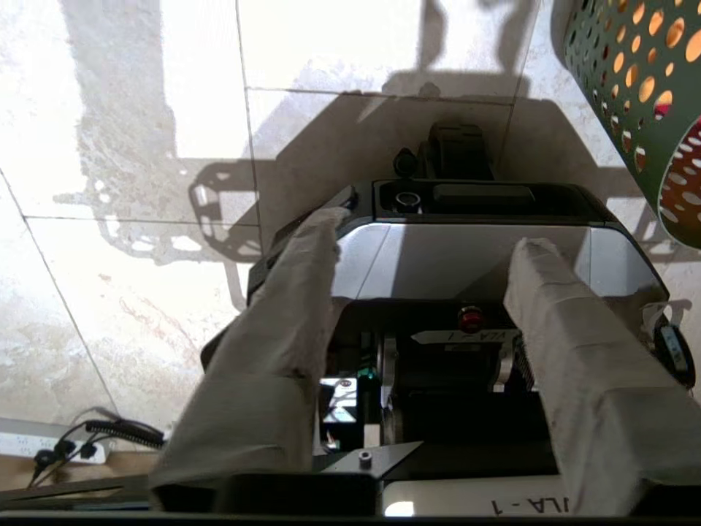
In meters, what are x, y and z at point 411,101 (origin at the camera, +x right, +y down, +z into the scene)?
(0.078, -0.207, 0.601)

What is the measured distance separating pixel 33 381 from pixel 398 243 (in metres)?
0.912

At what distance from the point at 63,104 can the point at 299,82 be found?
0.299 meters

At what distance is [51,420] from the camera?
1064 mm

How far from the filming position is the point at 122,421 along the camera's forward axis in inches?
41.89

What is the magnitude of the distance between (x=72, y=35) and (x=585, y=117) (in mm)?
642

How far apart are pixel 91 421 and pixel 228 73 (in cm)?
85.6

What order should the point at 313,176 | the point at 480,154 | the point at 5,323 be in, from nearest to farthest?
the point at 480,154 < the point at 313,176 < the point at 5,323

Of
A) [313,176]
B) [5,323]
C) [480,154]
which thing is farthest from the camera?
[5,323]

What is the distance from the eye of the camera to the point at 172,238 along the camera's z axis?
745 millimetres

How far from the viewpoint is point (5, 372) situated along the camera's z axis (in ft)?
3.138

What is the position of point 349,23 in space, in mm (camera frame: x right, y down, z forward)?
(-1, -276, 547)

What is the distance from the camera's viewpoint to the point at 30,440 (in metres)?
1.067

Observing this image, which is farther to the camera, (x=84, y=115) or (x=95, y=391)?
(x=95, y=391)

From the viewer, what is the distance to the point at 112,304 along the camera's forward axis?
0.838 meters

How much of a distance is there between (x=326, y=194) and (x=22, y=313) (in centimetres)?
59.4

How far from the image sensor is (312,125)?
622 millimetres

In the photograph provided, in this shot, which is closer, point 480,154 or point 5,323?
point 480,154

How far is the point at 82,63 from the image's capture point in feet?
1.902

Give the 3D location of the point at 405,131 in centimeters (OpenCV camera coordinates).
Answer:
(7.3, -17.4, 62.5)

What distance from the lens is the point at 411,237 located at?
41.7cm

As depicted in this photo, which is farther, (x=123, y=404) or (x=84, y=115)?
(x=123, y=404)

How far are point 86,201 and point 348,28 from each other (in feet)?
1.472
